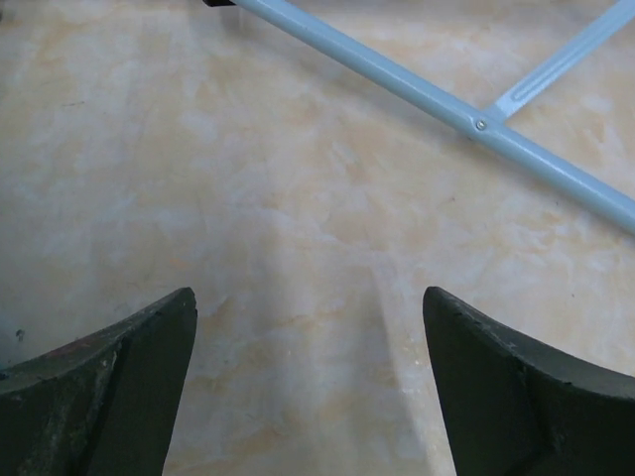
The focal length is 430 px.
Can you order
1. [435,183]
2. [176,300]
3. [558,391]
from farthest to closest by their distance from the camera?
1. [435,183]
2. [176,300]
3. [558,391]

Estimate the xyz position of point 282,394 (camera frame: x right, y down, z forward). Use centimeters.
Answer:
(-1.5, 6.7, 18.3)

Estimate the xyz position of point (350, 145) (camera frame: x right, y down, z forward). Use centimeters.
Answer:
(1.8, -5.0, 23.3)

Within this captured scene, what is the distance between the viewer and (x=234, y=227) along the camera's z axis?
0.213 metres

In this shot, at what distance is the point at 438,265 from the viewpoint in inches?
8.17

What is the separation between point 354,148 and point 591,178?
0.117 meters

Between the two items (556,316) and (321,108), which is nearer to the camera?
(556,316)

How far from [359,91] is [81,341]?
200 millimetres

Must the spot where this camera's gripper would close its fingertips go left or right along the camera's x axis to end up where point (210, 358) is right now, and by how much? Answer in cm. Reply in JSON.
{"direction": "left", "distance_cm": 4.4}

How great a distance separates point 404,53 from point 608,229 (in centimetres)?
15.1

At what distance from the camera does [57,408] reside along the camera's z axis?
0.069 metres

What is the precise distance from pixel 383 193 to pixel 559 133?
0.109 m

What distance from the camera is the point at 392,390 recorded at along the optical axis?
185 mm

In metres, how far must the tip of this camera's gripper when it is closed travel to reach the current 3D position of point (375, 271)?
0.065

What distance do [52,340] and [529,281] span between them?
0.222 meters

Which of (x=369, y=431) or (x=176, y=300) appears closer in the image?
(x=176, y=300)

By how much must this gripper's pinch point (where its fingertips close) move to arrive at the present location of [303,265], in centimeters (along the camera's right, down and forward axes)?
(-0.4, -0.8, 5.7)

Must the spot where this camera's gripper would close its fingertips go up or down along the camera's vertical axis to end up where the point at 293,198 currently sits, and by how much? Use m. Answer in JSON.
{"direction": "up", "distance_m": 0.042}

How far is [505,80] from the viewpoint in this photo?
252 millimetres

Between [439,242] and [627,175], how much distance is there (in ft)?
0.378

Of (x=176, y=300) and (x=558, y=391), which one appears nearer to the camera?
(x=558, y=391)

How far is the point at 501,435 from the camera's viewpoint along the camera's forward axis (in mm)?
88

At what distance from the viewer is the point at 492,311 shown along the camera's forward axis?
199mm

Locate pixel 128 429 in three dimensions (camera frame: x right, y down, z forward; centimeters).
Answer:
(-4.2, 4.3, 9.5)

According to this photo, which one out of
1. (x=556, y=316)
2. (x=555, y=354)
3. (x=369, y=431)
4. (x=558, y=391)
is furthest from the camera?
(x=556, y=316)

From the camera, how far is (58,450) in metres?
0.069

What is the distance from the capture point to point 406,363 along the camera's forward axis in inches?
7.45
